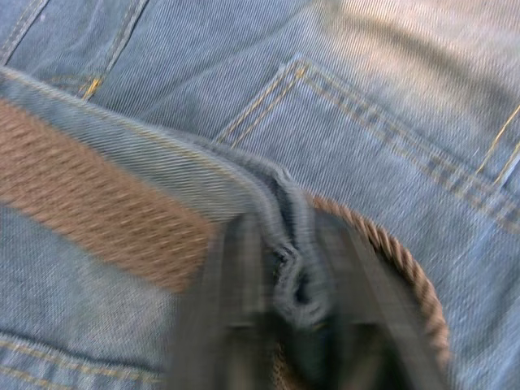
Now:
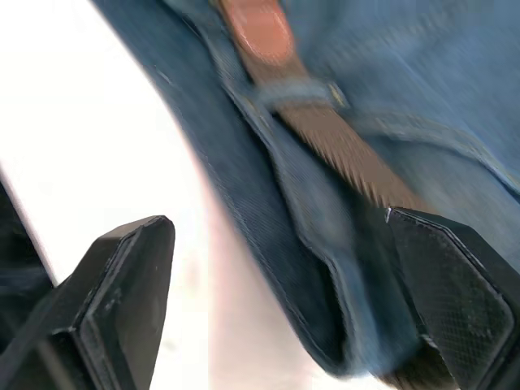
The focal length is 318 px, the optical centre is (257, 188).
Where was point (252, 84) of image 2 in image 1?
out of view
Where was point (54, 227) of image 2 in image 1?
out of view
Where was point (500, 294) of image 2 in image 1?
on the gripper
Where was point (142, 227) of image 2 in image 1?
on the gripper
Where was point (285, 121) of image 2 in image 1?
out of view
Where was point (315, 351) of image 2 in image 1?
out of view
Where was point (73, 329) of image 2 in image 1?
on the gripper
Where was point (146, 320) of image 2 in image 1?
on the gripper
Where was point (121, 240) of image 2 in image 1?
on the gripper
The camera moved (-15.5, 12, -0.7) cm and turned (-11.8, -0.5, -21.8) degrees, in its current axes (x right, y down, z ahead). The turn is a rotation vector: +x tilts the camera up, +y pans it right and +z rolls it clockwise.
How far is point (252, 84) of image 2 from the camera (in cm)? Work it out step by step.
Match in image 1: out of view, so can't triangulate
Depth by eye ≈ 13.8 cm
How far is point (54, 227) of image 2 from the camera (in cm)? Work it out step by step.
Match in image 1: out of view, so can't triangulate
Depth by eye ≈ 13.2 cm
